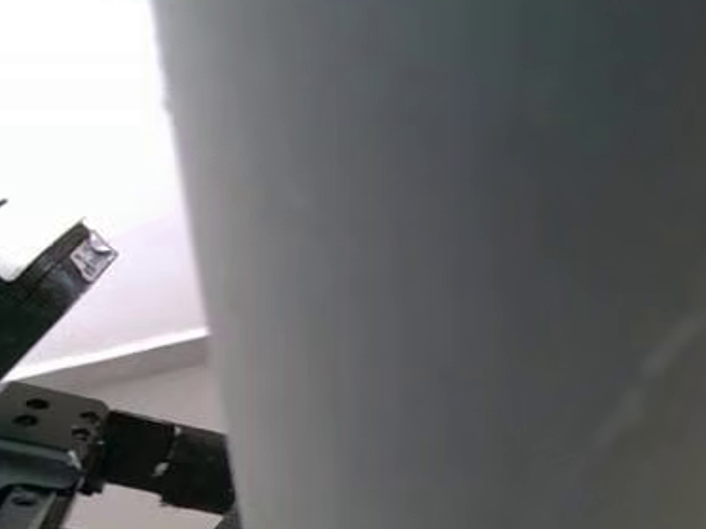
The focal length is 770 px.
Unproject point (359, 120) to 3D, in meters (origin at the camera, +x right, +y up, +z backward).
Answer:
(0.000, 0.007, -0.041)

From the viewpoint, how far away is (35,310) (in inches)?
7.13

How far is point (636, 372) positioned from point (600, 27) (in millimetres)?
18

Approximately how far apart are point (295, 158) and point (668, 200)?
0.80 inches

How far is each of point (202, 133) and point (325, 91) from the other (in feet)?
0.034

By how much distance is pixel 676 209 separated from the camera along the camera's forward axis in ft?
0.122

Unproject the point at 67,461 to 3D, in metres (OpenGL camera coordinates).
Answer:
(-0.070, -0.049, -0.190)

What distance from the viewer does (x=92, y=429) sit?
8.45 inches

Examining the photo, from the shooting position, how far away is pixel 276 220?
0.151 feet

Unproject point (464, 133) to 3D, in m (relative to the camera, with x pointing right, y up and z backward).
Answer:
(0.006, 0.007, -0.039)

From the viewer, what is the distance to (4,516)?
7.20 inches

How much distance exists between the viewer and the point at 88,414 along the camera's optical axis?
214 millimetres

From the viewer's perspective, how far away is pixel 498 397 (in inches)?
1.66

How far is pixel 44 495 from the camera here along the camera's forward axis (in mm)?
189

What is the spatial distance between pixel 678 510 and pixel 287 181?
0.030 meters

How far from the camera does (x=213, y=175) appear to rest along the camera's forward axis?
0.160ft

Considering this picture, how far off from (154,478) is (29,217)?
88 mm
